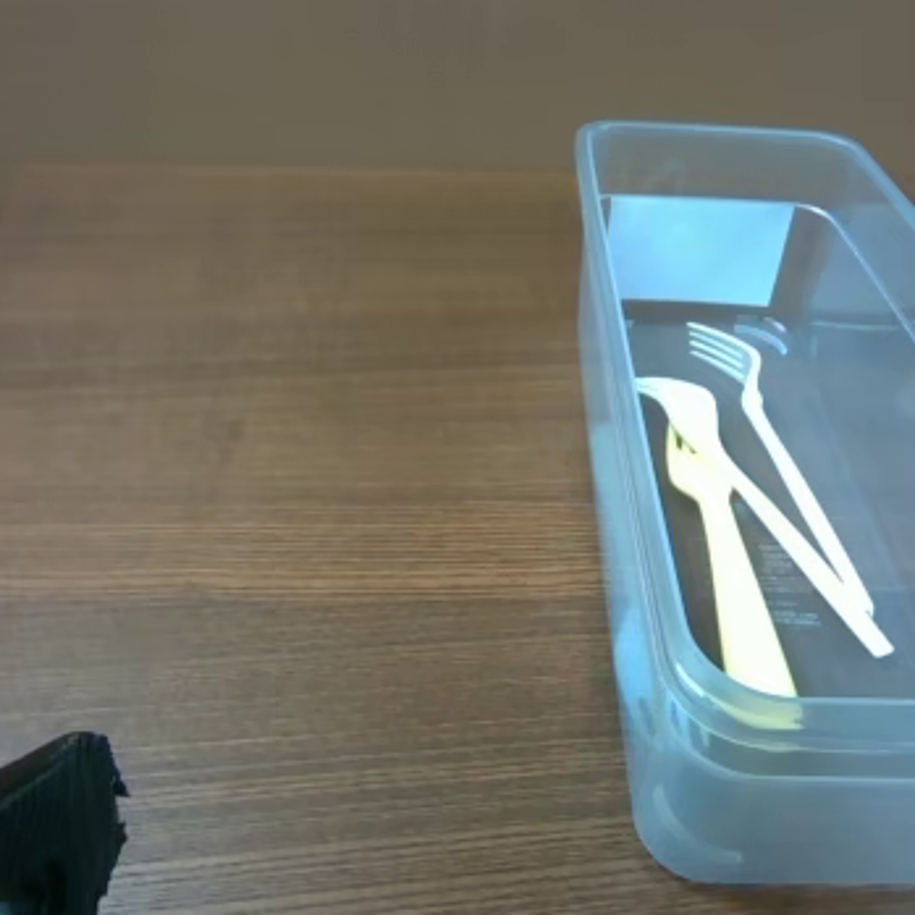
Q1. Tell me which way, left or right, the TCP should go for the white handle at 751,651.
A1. Right

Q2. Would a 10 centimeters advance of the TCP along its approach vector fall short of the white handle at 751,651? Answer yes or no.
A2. Yes

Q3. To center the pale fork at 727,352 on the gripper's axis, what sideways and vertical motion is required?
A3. Right by 10.0 centimeters, down by 6.1 centimeters

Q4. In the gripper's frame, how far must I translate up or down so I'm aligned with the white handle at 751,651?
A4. Down by 10.6 centimeters

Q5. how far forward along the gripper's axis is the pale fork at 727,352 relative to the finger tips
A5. 34.0 centimeters

